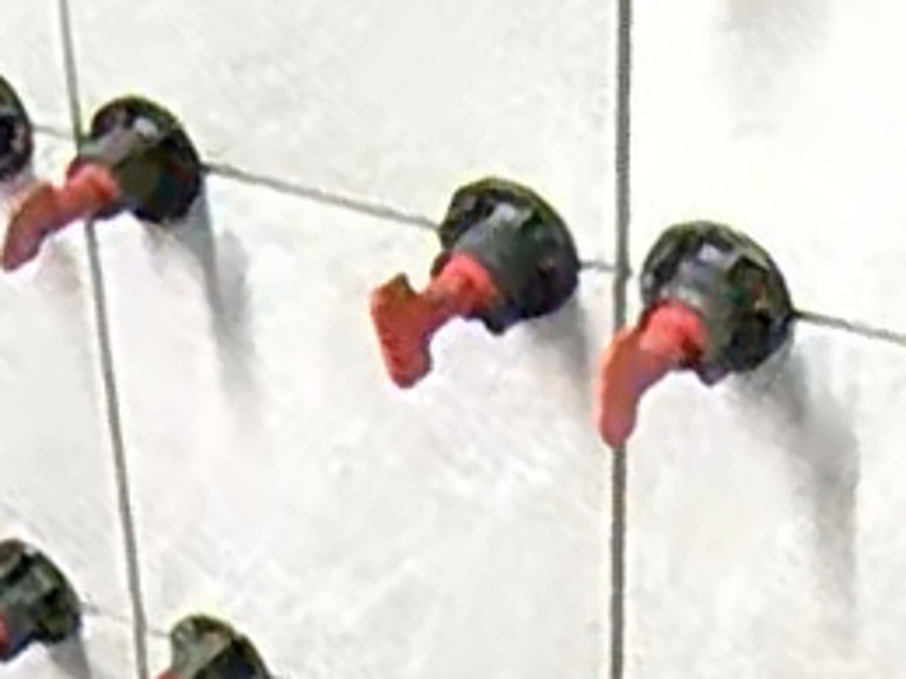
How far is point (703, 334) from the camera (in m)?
0.399
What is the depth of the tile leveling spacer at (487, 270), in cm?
43.4
